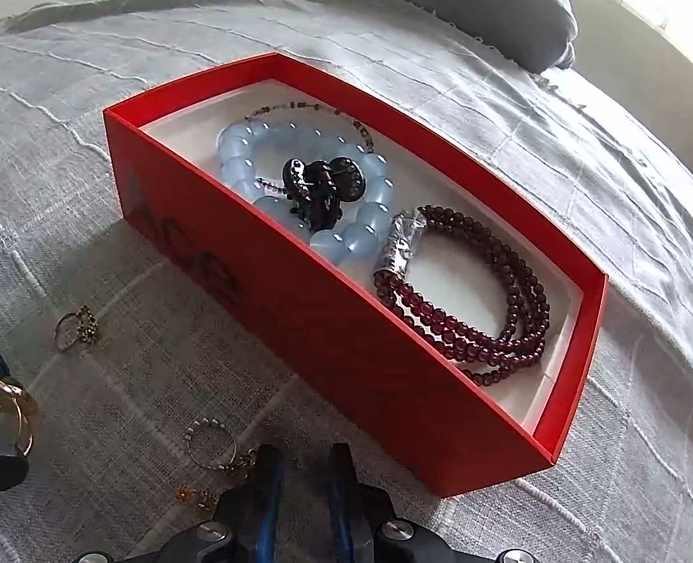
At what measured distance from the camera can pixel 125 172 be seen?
12.9 centimetres

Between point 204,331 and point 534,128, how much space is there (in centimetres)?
35.8

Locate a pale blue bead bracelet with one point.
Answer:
(302, 189)

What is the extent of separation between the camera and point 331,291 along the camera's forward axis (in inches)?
3.71

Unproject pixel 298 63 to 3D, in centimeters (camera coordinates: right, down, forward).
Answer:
(-1.9, -10.5, 16.6)

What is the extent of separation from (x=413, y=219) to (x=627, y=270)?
228 millimetres

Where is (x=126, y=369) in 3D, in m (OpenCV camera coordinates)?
(-0.074, 0.027, 0.115)

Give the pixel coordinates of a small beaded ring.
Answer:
(210, 447)

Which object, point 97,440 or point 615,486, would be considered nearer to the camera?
point 97,440

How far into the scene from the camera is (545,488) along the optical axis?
0.126 metres

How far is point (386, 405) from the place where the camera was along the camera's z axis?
106mm

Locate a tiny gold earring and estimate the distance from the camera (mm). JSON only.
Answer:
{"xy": [191, 493], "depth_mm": 97}

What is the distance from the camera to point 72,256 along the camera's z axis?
0.449 ft

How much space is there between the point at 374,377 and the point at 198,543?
61mm

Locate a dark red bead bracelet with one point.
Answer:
[486,304]

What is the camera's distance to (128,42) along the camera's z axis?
0.295m

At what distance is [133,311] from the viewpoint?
5.08 inches

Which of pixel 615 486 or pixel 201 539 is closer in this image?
pixel 201 539

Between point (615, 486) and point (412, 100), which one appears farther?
point (412, 100)

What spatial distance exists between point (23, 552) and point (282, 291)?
0.119 meters

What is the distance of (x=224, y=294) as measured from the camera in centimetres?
13.3
